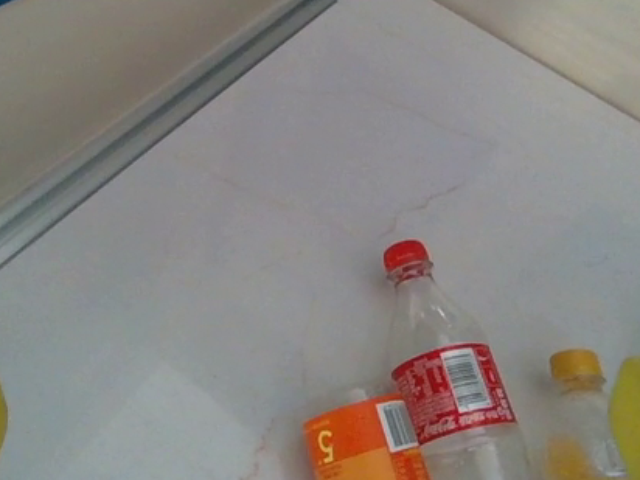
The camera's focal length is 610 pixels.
- On which side of the gripper's jaws does the yellow-capped bottle at pixel (572, 443) appear in the photo, left or right?
= right
- Moving right, would the orange-labelled bottle at pixel (365, 468) be retreating from the gripper?
= yep
- Can you confirm whether the red label at pixel (446, 390) is to the right of the gripper?
= yep
- Which vertical direction in the frame gets the orange-labelled bottle at pixel (365, 468) over to the red label at pixel (446, 390)?
= up
